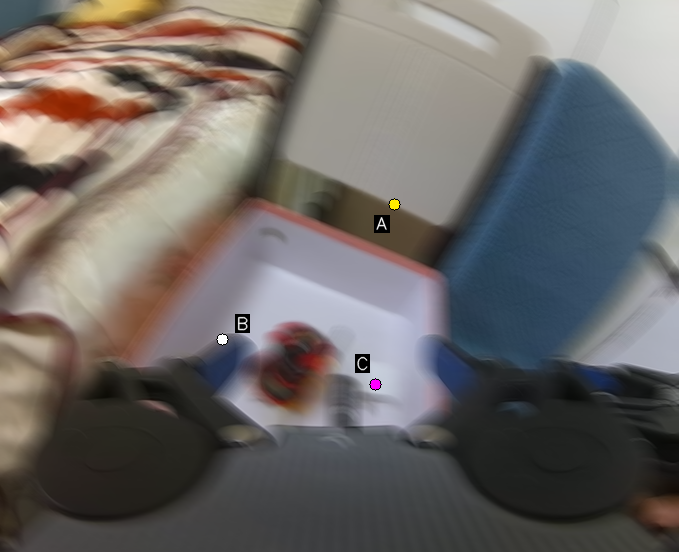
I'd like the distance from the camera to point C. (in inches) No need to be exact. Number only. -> 17
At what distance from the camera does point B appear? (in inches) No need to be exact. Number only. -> 16
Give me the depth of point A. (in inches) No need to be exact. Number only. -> 19
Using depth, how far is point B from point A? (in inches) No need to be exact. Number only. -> 12
